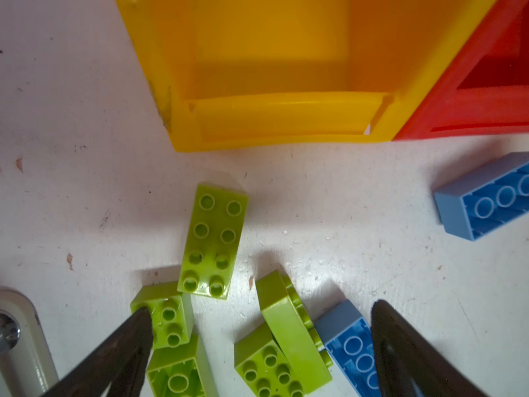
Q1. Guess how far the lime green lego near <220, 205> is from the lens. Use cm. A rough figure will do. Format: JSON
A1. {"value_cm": 13}

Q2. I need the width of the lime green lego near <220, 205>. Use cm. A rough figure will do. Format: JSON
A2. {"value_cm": 3}

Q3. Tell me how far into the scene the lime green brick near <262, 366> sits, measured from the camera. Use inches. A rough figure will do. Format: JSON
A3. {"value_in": 6}

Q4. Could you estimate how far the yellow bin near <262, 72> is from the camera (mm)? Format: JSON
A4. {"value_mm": 141}

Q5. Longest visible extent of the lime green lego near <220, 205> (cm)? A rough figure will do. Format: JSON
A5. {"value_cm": 6}

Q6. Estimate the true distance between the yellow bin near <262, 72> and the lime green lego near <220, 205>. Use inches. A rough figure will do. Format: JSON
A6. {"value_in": 3}

